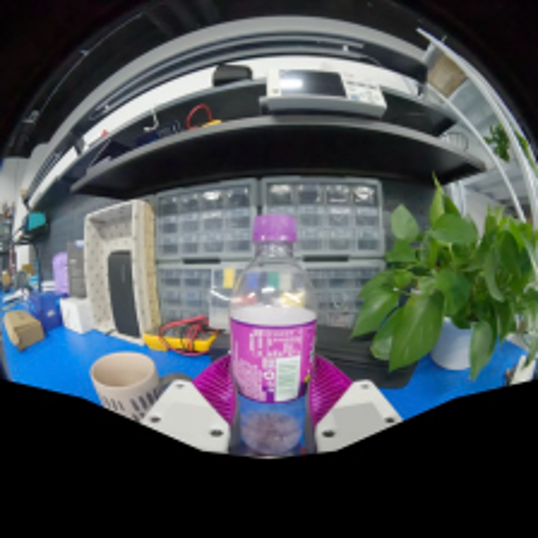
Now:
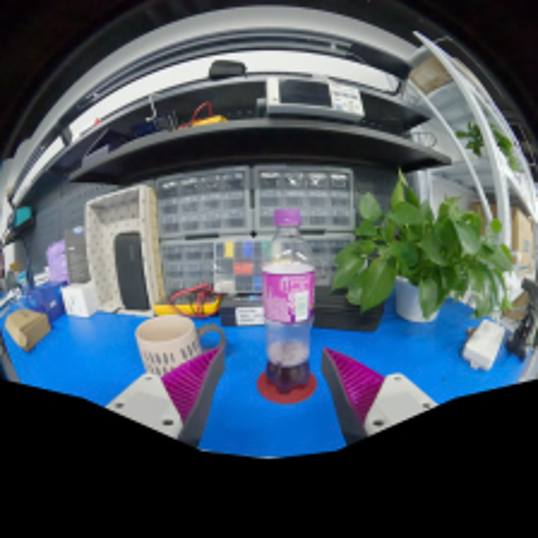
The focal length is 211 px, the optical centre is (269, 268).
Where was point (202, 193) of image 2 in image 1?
[204, 210]
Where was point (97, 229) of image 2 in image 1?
[96, 244]
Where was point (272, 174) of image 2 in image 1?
[283, 187]
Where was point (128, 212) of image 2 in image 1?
[126, 229]
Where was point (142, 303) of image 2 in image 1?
[133, 329]
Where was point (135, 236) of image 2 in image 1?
[126, 255]
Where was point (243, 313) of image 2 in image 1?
hidden
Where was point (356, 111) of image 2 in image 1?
[377, 102]
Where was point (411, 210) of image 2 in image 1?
[458, 223]
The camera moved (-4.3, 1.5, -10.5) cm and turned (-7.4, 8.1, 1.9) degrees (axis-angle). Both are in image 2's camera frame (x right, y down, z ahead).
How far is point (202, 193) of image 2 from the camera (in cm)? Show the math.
Match in image 1: (204, 210)
Lens distortion: too large to triangulate
Depth ≈ 52.0 cm
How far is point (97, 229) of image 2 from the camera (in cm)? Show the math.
Match in image 1: (96, 244)
Lens distortion: too large to triangulate
Depth ≈ 48.3 cm
